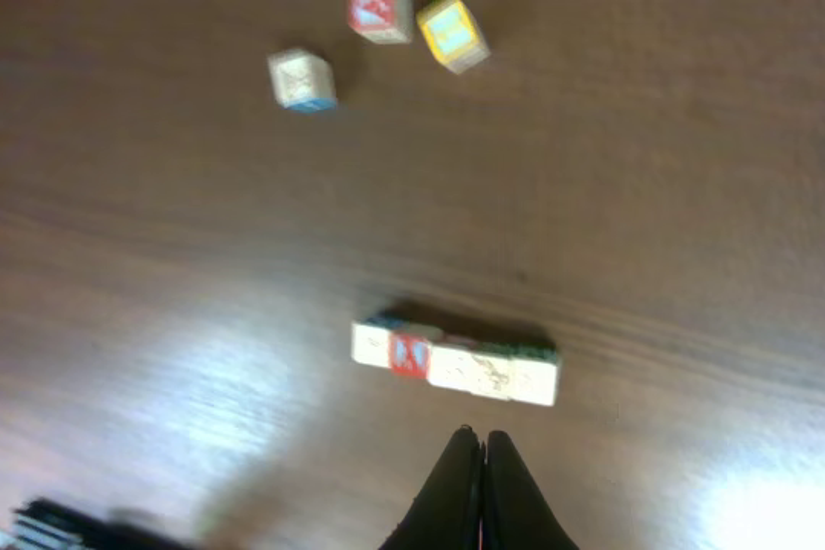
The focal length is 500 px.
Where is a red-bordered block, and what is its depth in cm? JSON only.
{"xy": [410, 349], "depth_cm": 36.2}
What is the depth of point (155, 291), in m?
0.459
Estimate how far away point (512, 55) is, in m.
0.338
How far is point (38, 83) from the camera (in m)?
0.458
